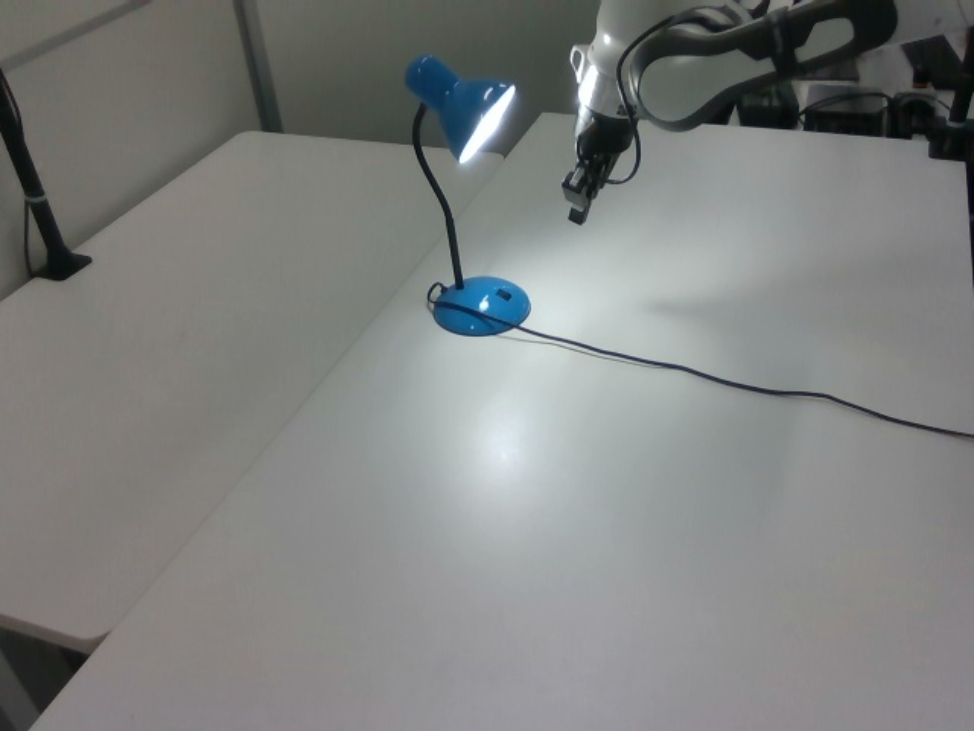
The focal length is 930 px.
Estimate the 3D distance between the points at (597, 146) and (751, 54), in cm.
26.3
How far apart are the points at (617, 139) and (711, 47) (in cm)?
22.2
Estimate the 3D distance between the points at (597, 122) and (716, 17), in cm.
19.2
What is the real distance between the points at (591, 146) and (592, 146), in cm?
0.2
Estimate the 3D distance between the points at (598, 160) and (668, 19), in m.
0.20
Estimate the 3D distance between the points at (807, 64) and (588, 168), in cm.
31.9
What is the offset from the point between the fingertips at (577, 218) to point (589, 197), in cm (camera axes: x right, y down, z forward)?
1.1, -2.0, -4.9
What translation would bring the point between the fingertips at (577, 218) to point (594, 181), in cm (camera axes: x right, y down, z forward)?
1.4, -3.5, -7.0
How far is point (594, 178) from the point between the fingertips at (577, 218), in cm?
8.1
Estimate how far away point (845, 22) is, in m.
0.85
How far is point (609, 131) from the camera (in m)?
1.11
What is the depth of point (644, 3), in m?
0.99
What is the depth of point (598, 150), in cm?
112.8
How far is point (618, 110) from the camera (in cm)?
108.0
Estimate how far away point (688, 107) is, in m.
0.94
